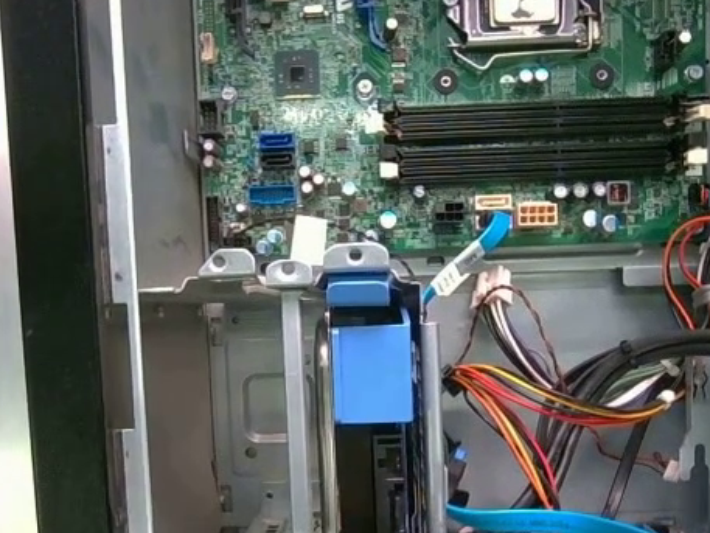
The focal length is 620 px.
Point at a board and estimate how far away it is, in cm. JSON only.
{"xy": [648, 2], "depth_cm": 29.6}
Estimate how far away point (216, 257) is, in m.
0.165
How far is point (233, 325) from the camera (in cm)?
32.2
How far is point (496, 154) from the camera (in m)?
0.297
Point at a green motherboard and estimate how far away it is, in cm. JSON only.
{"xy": [331, 67], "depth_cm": 30.1}
